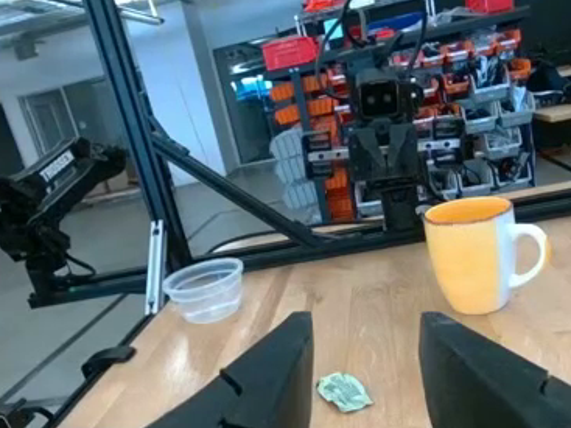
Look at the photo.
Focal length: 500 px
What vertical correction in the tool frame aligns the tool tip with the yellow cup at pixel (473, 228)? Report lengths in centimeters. Shift 9.0 cm down.
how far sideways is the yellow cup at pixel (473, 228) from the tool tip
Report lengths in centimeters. 13.3 cm right, roughly.
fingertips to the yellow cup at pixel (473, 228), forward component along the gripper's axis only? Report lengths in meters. Something like 0.342 m.
